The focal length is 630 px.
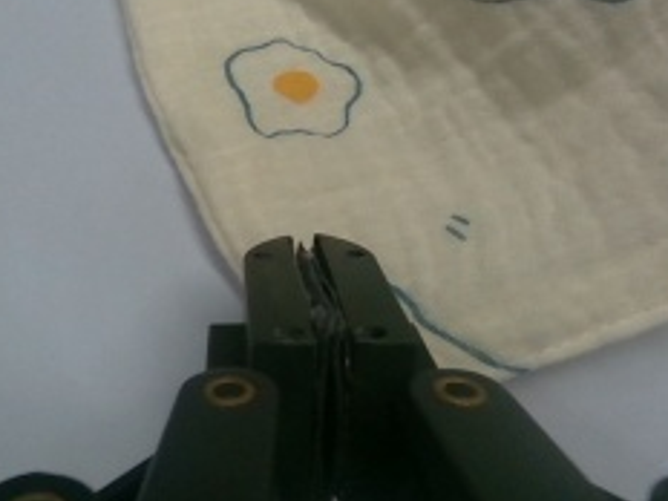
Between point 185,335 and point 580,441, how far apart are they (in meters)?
0.073

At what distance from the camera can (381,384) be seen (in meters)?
0.079

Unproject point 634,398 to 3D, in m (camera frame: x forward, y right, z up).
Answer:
(0.122, 0.054, -0.027)

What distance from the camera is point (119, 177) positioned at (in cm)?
12.9

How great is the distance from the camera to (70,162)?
13.7 cm

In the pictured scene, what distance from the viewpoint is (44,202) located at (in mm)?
132

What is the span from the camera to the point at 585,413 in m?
0.111

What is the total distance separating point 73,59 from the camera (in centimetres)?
14.7

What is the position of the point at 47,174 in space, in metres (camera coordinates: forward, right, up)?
(0.135, -0.065, 0.017)

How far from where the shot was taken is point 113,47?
0.496 ft

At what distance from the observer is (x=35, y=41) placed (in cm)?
14.8

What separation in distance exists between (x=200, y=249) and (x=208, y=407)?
2.22 inches

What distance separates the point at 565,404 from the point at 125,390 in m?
0.080

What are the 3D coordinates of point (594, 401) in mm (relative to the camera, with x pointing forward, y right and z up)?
(113, 44, -26)

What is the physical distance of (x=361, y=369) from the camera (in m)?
0.078
